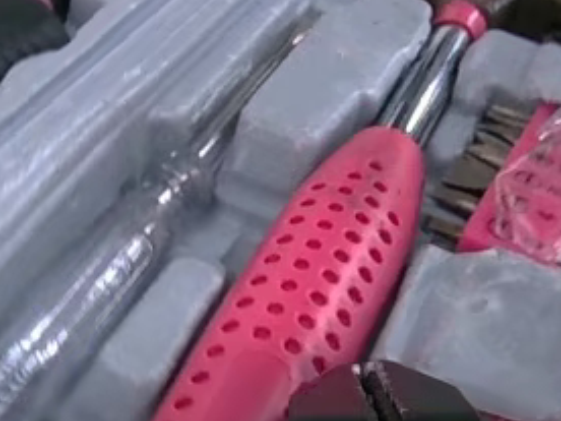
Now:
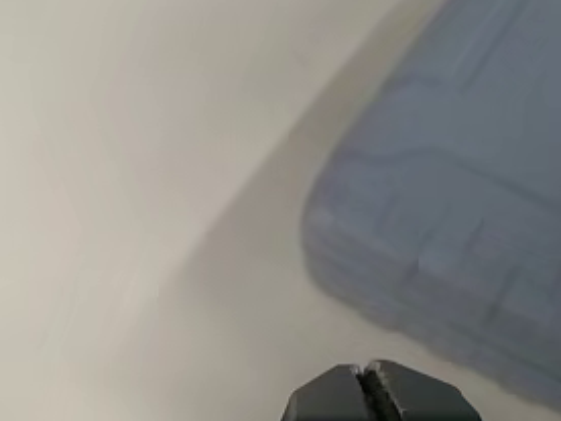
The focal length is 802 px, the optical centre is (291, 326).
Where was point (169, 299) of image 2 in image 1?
out of view
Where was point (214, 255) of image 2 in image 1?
out of view
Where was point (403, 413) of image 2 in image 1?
on the gripper
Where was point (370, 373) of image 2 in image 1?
on the gripper
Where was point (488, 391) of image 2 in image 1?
out of view
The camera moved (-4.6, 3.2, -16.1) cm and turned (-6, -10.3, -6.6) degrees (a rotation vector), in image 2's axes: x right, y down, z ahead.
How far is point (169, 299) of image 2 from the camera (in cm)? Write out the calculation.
Same point in image 1: out of view, so can't triangulate
Estimated depth ≈ 25.4 cm
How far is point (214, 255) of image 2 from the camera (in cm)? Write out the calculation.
Same point in image 1: out of view, so can't triangulate
Estimated depth ≈ 26.1 cm
